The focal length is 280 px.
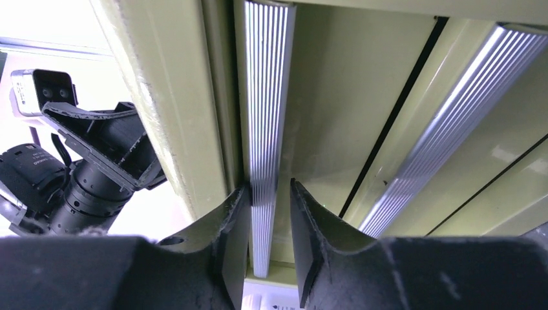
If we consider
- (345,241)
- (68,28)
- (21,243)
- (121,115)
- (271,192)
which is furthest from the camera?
(68,28)

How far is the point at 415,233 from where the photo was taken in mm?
186

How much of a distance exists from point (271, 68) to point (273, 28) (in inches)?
0.53

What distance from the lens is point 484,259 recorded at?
0.032m

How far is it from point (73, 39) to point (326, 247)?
877 mm

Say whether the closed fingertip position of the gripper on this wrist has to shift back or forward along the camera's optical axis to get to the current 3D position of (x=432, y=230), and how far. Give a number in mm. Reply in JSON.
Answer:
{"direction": "forward", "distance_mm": 35}

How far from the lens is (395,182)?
13.4cm

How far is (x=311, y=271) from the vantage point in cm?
7.0

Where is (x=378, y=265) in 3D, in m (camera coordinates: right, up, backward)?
(0.014, -0.014, -0.036)

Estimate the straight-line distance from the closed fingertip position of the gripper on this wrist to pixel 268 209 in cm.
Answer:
1.4

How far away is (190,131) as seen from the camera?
0.110 m

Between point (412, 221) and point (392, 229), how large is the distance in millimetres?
14

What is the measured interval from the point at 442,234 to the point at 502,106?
10.5cm

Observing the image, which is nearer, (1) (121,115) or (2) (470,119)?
(2) (470,119)

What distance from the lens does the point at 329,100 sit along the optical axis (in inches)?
4.51

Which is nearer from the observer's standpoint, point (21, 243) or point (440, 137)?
point (21, 243)

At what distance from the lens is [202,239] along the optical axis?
2.92 inches

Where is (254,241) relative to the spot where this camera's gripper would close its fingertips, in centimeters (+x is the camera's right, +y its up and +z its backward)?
(-1.1, -4.1, -3.7)

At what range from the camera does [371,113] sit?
0.388 ft

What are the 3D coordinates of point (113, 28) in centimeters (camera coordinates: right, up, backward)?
(-4.5, 3.6, -7.9)

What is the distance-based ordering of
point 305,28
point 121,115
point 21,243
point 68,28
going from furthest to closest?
point 68,28
point 121,115
point 305,28
point 21,243

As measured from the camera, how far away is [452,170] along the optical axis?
5.61 inches

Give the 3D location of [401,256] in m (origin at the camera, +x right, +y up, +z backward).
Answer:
(0.015, -0.012, -0.033)

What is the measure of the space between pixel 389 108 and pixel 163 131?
0.092m

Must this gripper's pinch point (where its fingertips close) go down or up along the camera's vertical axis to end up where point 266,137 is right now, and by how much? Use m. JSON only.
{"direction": "up", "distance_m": 0.024}

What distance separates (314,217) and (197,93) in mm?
58

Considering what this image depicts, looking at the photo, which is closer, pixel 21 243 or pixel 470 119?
pixel 21 243
